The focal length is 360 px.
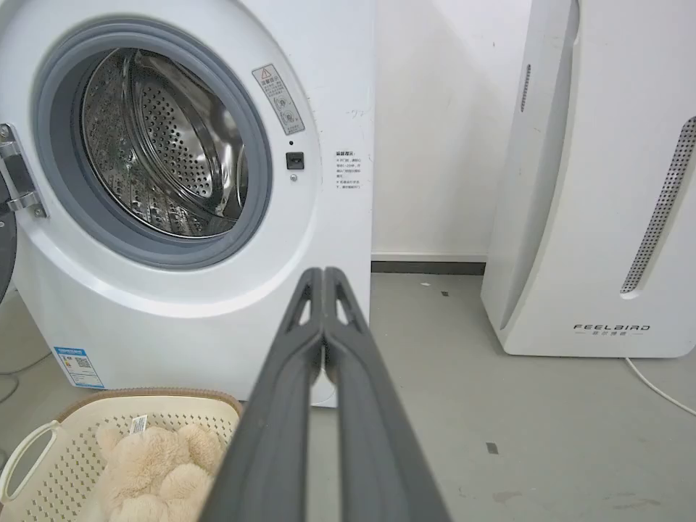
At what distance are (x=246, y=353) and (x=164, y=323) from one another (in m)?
0.146

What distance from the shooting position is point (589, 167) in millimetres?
563

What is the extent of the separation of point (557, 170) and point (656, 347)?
44.6 centimetres

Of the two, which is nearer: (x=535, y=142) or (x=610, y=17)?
(x=610, y=17)

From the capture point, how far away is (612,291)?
0.677 metres

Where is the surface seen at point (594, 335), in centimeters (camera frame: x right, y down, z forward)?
(48.8, 14.7, 74.1)

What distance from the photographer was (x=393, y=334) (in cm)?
87.2

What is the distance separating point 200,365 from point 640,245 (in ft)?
2.568

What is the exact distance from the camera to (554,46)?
0.542m

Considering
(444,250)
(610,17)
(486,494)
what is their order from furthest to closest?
(444,250), (486,494), (610,17)

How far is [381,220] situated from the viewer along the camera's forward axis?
3.313 feet

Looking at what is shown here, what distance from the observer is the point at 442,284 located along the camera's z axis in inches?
41.38

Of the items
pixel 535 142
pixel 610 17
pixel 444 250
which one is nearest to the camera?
pixel 610 17

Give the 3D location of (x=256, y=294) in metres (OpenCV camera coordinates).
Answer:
(-0.141, 0.051, 0.541)

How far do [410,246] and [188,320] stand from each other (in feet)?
2.184

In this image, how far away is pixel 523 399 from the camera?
27.90 inches

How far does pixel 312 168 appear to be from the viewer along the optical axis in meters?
0.447

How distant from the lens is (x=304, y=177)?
0.455m

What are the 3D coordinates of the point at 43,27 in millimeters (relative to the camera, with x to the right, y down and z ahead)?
(-364, -280, 380)

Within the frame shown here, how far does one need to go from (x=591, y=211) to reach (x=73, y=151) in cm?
81.3

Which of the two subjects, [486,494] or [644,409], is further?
[644,409]

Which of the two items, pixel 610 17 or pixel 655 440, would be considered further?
pixel 655 440

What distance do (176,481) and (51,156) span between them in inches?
18.78
